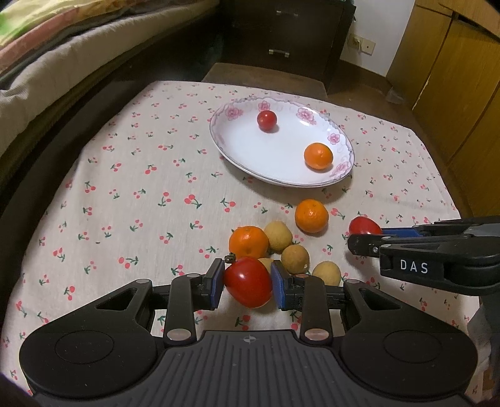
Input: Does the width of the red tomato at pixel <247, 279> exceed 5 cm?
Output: no
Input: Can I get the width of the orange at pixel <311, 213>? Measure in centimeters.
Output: I'd put it at 3.4 cm.
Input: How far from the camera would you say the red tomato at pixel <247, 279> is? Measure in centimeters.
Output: 13.7 cm from the camera.
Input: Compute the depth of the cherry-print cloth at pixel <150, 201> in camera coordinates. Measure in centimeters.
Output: 22.8 cm from the camera.
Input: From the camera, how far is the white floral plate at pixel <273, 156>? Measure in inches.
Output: Depth: 11.3 in.
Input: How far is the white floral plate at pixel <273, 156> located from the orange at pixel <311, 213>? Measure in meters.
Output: About 0.104 m, straight-line.
